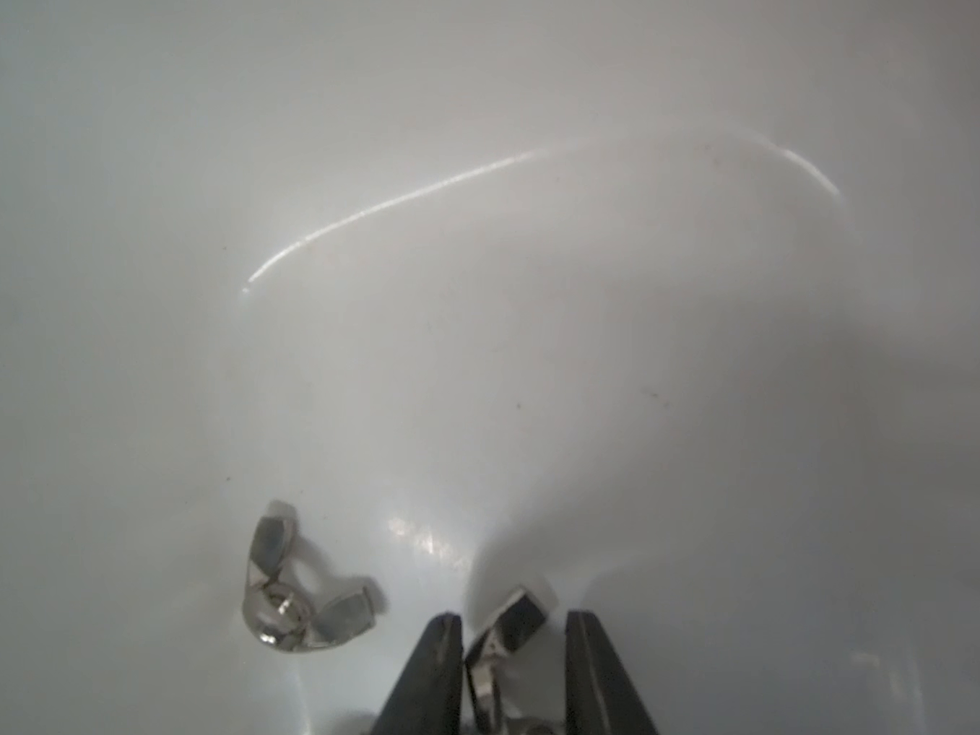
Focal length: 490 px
Give me the fingertip distance to the loose nut at column 295, row 598.
Options: 0.078 metres | 0.056 metres
0.056 metres
Break down the path from the hand to the wing nut at column 506, row 644 into its three gripper-frame parts.
Left: 0.003 metres, then down: 0.001 metres, then forward: 0.000 metres
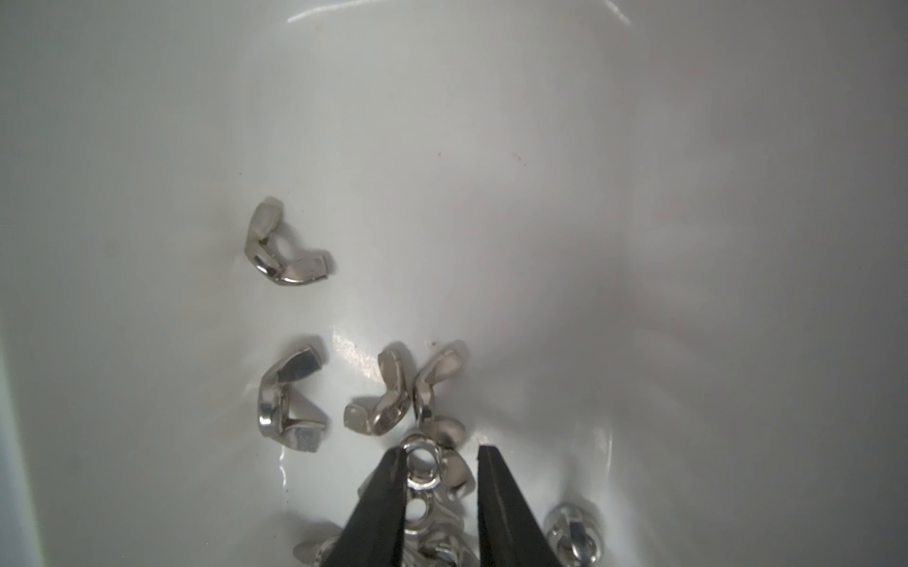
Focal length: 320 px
Give me the fingertip distance to the loose wing nut at column 264, row 260.
Options: 0.090 metres | 0.047 metres
0.090 metres
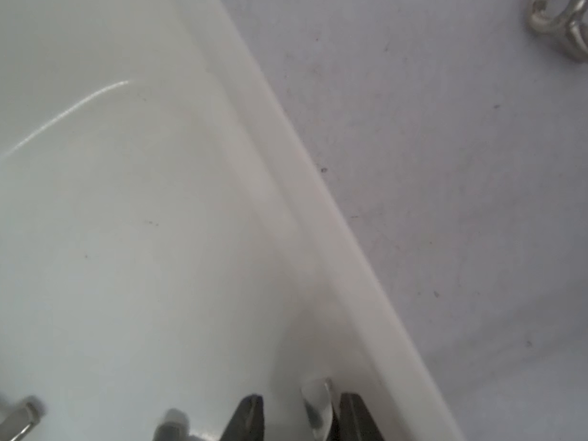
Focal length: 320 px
Give me the fingertip distance to the box at column 53, row 265.
Options: 0.381 metres | 0.100 metres | 0.244 metres | 0.156 metres
0.100 metres
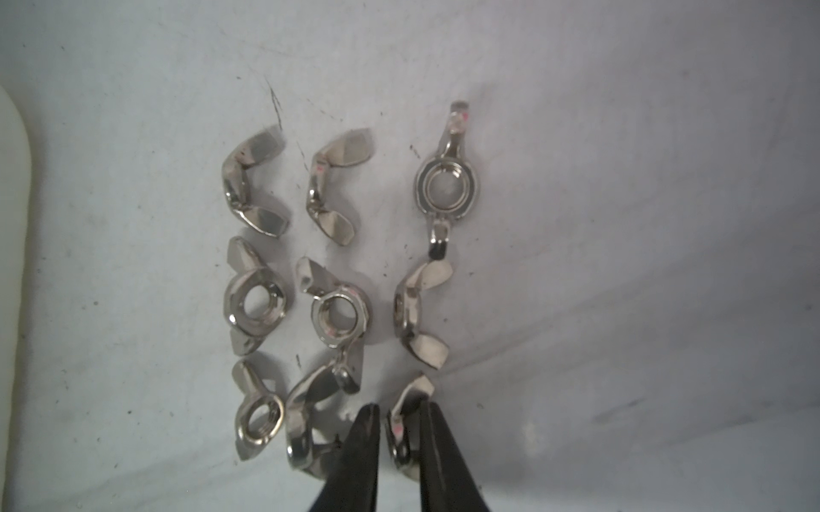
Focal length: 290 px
Give me the fingertip distance to the small silver metal wing nut at column 398, row 436.
0.005 metres
